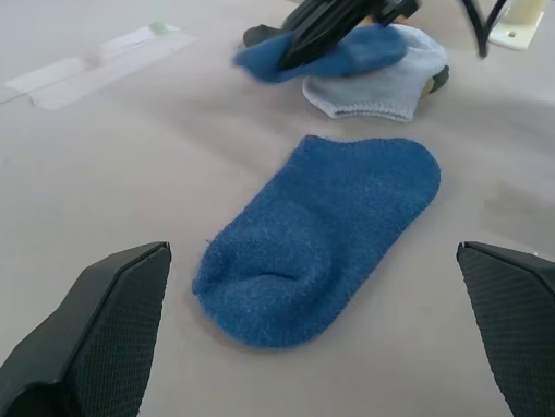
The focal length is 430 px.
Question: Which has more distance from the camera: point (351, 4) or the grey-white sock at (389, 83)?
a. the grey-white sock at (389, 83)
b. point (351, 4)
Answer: a

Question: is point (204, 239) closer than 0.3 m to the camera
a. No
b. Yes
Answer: b

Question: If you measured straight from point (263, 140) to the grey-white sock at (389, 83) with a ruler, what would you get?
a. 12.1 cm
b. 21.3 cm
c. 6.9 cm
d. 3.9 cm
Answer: a

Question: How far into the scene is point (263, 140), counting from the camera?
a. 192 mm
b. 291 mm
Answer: b

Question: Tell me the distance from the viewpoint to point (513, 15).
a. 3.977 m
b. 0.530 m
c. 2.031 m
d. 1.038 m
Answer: b

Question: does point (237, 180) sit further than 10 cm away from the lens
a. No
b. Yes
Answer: b

